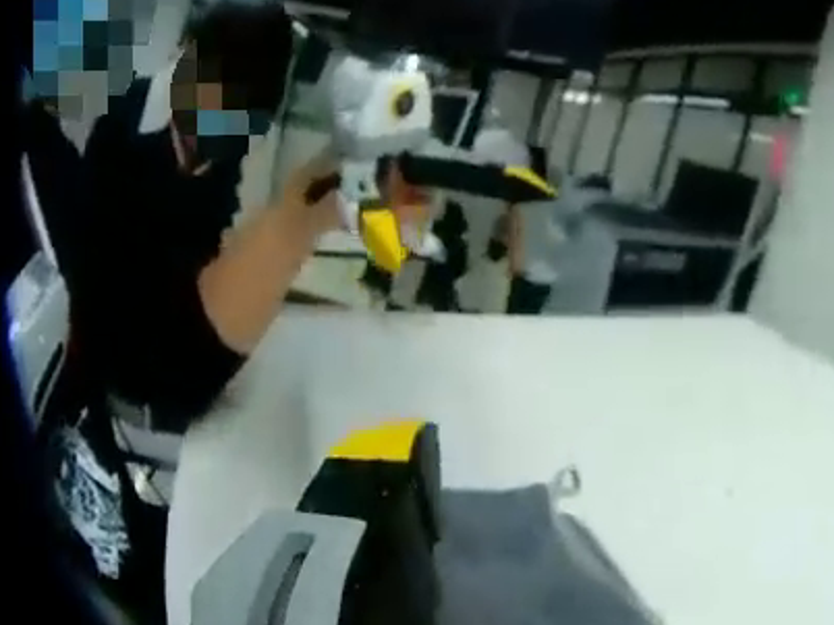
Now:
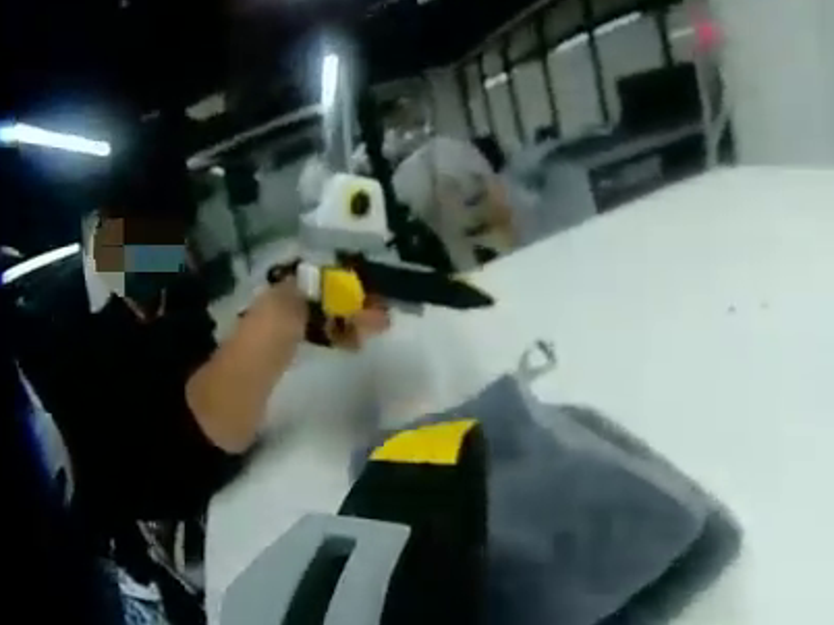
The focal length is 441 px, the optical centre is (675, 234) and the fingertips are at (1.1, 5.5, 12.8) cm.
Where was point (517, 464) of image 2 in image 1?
[531, 554]
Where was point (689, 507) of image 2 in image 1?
out of view
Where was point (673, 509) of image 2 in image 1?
[626, 624]
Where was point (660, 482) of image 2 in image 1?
[624, 599]
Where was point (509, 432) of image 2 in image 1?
[530, 528]
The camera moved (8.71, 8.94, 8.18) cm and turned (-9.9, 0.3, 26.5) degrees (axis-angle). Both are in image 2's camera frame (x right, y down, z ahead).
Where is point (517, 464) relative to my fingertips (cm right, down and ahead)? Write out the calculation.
Match in image 1: (531, 554)
Lens distortion: too large to triangulate
Depth by eye ≈ 20.0 cm
Right of the camera ≈ -8.4 cm
Down from the camera ≈ 12.2 cm
From the fingertips = (right, down, depth) − fingertips = (-8.4, 12.2, 20.0) − (1.1, 5.5, 12.8) = (-9.5, 6.7, 7.2) cm
Between the fingers? no
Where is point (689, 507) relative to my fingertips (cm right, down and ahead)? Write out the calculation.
Match in image 1: out of view, so can't triangulate
Depth by eye ≈ 15.8 cm
Right of the camera ≈ 0.6 cm
Down from the camera ≈ 11.4 cm
From the fingertips = (right, down, depth) − fingertips = (0.6, 11.4, 15.8) − (1.1, 5.5, 12.8) = (-0.5, 5.9, 3.0) cm
Between the fingers? no
